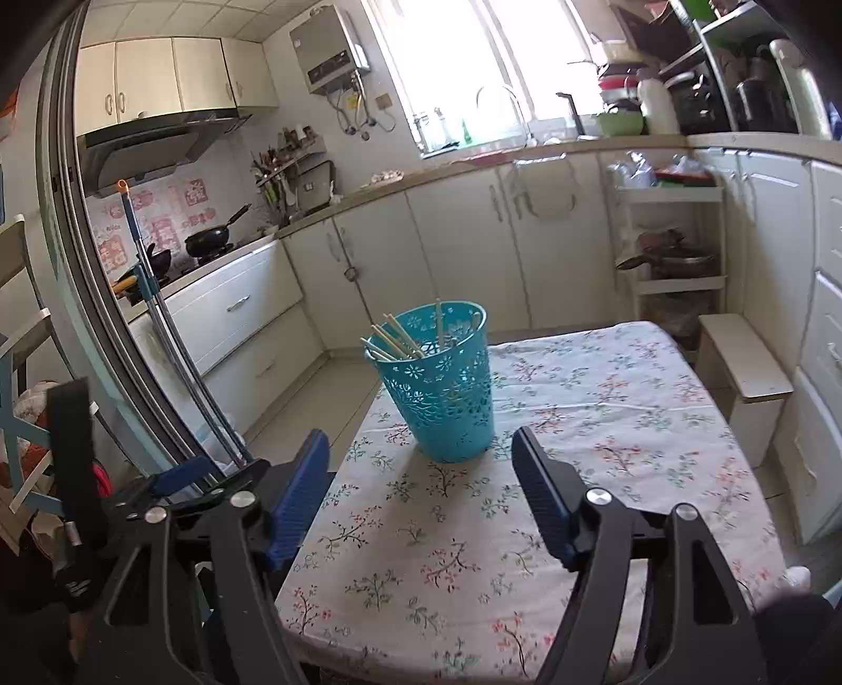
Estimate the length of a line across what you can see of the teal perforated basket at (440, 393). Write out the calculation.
Physical size ≈ 18.8 cm
Edges: (424, 305), (434, 460)
Size in the image = √((434 − 424)² + (460 − 305)²) = 155 px
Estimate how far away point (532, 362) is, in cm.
49.6
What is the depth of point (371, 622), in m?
0.211
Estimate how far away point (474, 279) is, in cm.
125.4
